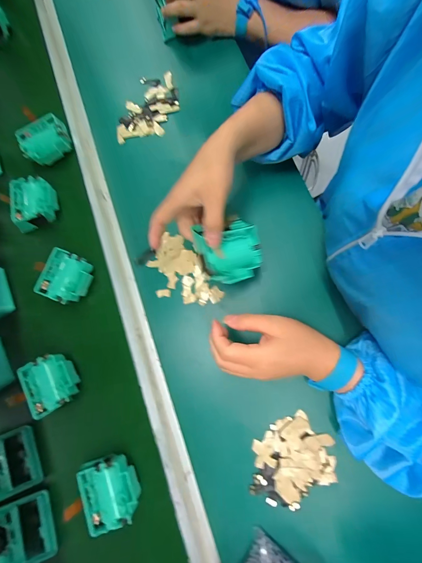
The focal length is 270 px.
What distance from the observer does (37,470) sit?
1.290ft

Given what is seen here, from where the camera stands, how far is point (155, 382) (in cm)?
39.7

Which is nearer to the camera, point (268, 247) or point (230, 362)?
point (230, 362)

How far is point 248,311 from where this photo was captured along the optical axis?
0.546 m

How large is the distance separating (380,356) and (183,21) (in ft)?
1.919

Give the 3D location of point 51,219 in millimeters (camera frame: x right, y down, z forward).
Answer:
(-265, -103, 452)

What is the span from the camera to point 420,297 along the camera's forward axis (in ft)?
0.732

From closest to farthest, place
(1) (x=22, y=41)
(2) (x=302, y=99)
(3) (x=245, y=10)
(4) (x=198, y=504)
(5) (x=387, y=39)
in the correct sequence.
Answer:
(5) (x=387, y=39), (2) (x=302, y=99), (4) (x=198, y=504), (3) (x=245, y=10), (1) (x=22, y=41)

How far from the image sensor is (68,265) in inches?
16.04

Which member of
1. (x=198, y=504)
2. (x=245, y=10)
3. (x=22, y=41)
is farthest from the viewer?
(x=22, y=41)

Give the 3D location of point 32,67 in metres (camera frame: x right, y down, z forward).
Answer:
(-0.387, -0.463, 0.588)

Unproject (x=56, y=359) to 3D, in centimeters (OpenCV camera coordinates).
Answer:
(-22.1, 11.2, 38.8)

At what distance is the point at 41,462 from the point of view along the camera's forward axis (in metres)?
0.404

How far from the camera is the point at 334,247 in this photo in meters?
0.318

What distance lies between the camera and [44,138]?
45.7cm

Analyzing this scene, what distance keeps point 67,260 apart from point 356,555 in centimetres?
55.5

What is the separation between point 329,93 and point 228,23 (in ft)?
0.950

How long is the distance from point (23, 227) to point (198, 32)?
449 mm

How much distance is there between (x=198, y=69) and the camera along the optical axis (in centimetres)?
48.1

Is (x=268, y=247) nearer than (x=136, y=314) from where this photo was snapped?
No

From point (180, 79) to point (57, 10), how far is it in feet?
1.090

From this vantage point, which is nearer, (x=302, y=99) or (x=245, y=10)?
(x=302, y=99)

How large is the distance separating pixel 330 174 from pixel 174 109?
85.2cm
